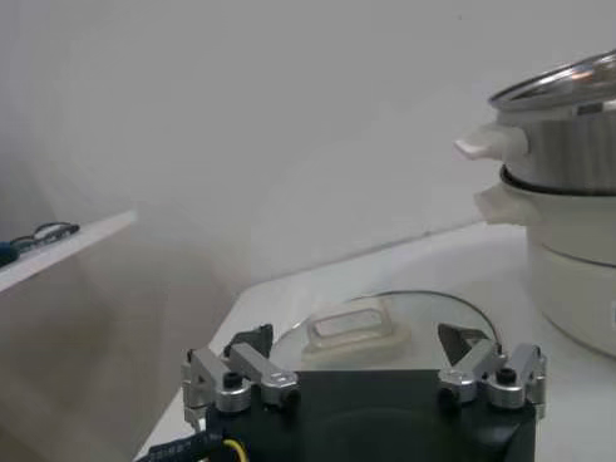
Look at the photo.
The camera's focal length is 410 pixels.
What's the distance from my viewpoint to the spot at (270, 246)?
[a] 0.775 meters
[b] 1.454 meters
a

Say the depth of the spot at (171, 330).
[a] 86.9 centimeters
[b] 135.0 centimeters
a

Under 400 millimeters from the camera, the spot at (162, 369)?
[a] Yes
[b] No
b

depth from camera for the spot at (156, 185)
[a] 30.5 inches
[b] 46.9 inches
a

